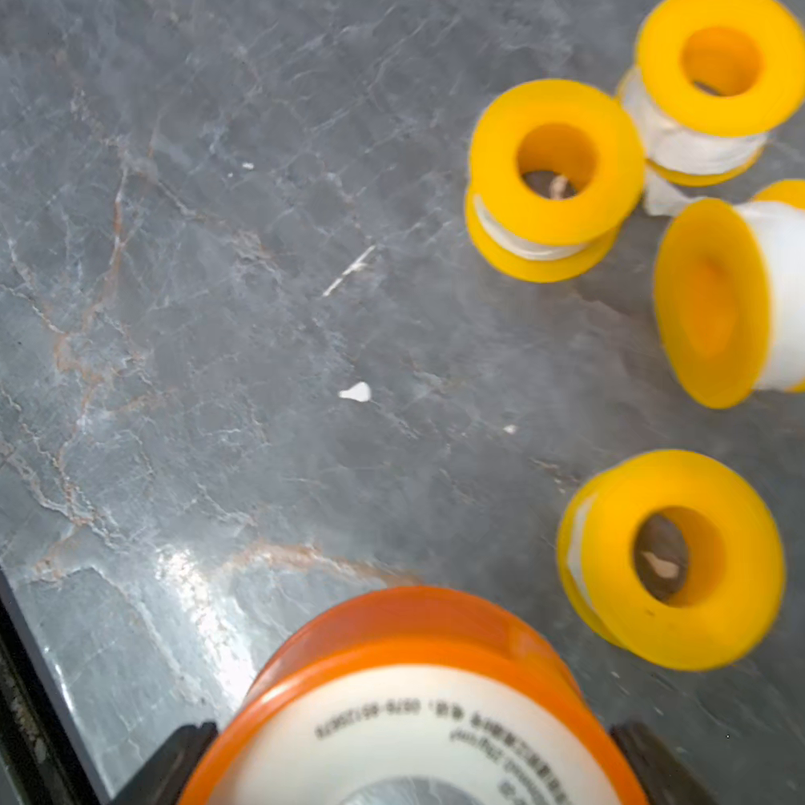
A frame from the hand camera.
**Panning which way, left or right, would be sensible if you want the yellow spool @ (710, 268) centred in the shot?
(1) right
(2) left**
1

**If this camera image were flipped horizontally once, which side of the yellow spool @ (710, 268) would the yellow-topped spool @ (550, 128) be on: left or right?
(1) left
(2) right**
2

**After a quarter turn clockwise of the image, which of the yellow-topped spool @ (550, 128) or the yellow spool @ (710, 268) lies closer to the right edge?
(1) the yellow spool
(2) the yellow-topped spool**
2

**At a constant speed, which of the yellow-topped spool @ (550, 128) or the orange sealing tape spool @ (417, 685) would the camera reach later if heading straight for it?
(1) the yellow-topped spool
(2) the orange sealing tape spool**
1

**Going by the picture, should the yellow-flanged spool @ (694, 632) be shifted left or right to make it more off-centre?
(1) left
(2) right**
2

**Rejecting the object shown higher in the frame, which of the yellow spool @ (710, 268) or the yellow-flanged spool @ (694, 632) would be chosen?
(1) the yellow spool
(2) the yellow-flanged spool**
2

